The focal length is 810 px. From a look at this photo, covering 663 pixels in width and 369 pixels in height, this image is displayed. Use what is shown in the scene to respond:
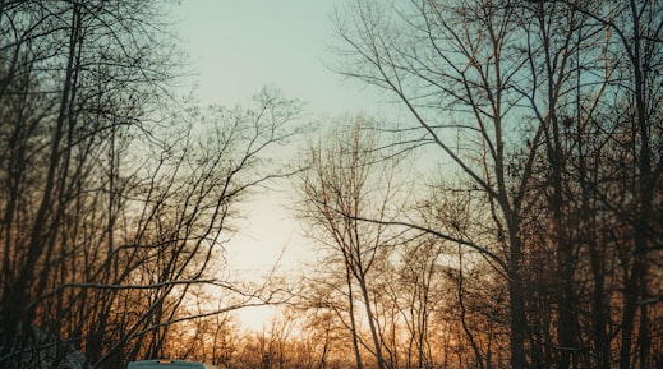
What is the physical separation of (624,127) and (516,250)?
4.11m

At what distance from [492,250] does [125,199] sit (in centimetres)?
1252

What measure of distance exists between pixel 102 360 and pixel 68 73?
9.57 metres

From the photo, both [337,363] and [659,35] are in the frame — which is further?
[337,363]

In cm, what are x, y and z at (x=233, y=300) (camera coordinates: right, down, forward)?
(-307, 363, 2532)

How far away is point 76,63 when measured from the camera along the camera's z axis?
16236 millimetres

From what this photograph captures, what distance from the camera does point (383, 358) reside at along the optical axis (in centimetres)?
4443

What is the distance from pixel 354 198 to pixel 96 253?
15.1m

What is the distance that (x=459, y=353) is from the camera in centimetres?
3794

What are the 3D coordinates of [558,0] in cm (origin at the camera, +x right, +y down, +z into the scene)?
(392, -317, 1400)

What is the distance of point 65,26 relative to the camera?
49.7 ft

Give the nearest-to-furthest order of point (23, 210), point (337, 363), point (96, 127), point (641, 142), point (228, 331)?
point (641, 142)
point (96, 127)
point (23, 210)
point (228, 331)
point (337, 363)

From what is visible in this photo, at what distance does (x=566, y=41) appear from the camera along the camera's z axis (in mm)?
16714

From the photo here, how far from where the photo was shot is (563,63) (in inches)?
770

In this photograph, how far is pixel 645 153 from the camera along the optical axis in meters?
13.0

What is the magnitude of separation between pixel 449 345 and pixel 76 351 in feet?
75.1

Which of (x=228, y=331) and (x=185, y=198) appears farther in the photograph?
(x=228, y=331)

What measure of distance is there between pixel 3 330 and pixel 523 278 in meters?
10.9

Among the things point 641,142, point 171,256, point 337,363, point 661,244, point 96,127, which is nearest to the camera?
point 661,244

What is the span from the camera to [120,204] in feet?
91.1

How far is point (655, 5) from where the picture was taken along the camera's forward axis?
15.2 meters

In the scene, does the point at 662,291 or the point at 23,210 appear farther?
the point at 23,210

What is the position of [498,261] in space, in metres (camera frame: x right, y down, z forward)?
(3.75, 1.72, 18.20)
